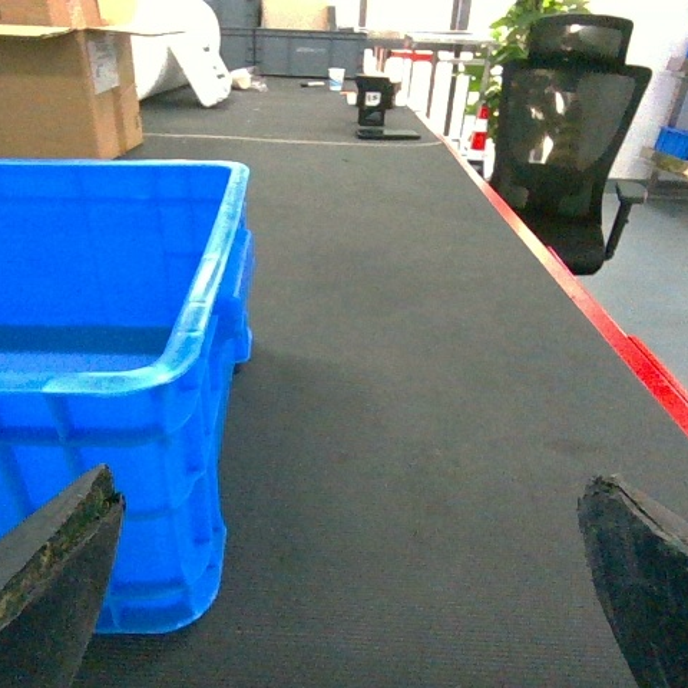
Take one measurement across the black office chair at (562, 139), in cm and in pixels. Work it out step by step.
True span ≈ 42.3 cm
Edges: (498, 128), (620, 149)
Apparent span = √((620 - 498)² + (149 - 128)²) = 124 px
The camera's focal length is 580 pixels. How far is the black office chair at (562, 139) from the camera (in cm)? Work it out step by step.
Distance from the camera = focal length · true span / apparent span = 580 · 42.3 / 124 = 197.9 cm
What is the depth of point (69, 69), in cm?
103.5
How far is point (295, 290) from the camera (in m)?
0.69
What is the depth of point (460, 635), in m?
0.31
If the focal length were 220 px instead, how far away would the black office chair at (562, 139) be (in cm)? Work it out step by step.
Distance from the camera = focal length · true span / apparent span = 220 · 42.3 / 124 = 75.0 cm
